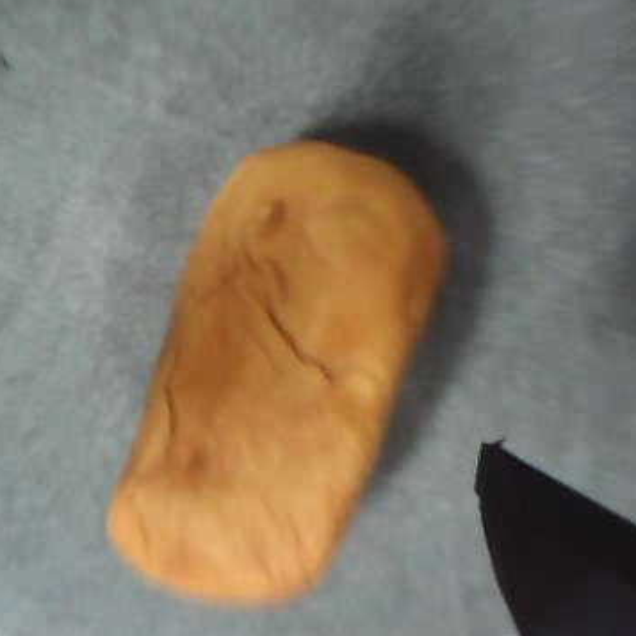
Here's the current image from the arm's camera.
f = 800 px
In reality, the orange-brown potato is 4.2 cm wide.
The length of the orange-brown potato is about 8.9 cm.
